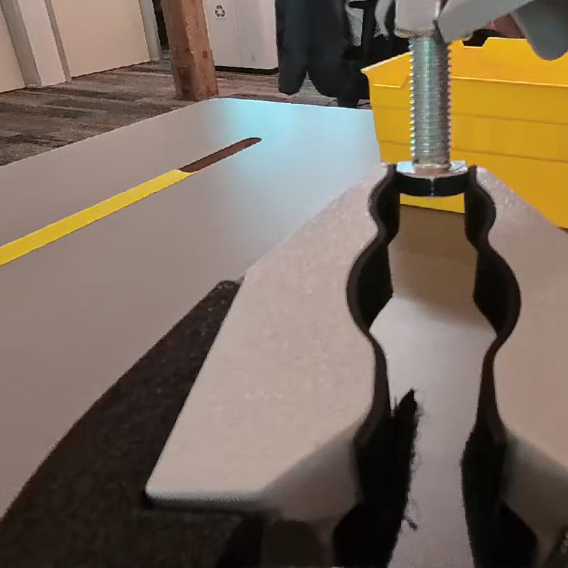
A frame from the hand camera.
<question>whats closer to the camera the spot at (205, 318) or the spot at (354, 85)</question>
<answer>The spot at (205, 318).</answer>
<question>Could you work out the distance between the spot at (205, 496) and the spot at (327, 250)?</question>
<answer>47 mm.</answer>
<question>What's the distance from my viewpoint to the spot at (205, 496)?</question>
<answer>71 mm.</answer>
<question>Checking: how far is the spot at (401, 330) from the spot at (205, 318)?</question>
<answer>209 mm.</answer>
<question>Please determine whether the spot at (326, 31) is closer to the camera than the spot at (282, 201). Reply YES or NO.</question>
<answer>NO.</answer>
